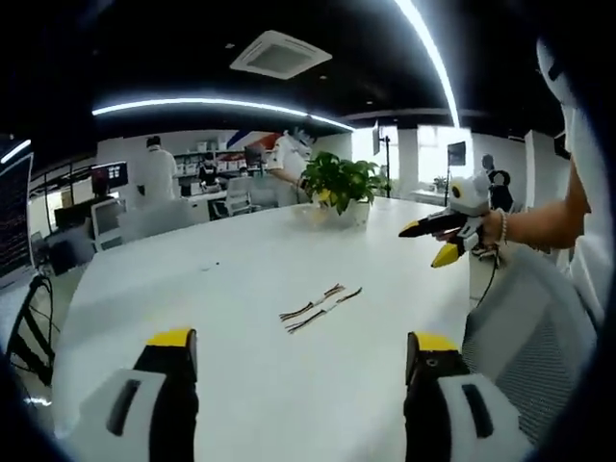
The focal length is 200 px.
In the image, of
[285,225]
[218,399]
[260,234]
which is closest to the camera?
[218,399]

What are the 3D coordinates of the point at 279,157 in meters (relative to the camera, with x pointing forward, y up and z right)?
(1.591, 0.679, -0.222)

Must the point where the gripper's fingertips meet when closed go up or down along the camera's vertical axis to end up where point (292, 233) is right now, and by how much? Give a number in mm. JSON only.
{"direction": "up", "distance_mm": 73}

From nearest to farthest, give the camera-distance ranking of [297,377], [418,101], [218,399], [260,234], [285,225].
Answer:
[218,399] → [297,377] → [260,234] → [285,225] → [418,101]

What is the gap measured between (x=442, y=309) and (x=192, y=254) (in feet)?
2.338

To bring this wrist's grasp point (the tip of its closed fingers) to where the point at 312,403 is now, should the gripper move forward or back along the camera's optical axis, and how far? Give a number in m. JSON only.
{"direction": "forward", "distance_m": 0.049}

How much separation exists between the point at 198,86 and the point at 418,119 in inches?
213.24

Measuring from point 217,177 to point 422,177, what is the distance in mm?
5289

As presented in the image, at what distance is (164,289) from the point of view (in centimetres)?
39.5

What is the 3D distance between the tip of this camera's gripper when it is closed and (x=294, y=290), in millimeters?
298

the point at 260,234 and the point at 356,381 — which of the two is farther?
the point at 260,234

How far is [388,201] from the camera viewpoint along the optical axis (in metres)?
1.705

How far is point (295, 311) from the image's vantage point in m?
0.347

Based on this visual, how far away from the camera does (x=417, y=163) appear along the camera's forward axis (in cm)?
469.1

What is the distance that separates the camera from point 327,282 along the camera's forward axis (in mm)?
442

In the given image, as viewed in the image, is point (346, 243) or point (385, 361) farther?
point (346, 243)

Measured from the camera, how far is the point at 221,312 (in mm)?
338

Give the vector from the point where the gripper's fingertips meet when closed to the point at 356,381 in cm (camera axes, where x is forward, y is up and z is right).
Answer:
(7.6, -12.5, 6.5)

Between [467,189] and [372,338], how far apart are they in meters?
0.288

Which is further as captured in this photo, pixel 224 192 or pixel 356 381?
pixel 224 192

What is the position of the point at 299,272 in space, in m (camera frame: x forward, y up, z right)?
(0.490, -0.082, -0.016)

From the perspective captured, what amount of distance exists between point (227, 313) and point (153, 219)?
893mm

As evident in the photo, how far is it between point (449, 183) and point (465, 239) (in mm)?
116

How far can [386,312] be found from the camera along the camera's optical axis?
0.328 metres

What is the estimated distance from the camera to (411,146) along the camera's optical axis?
15.505 ft

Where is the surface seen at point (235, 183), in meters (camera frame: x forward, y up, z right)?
(2.875, 0.842, -1.075)

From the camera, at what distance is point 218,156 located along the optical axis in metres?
5.348
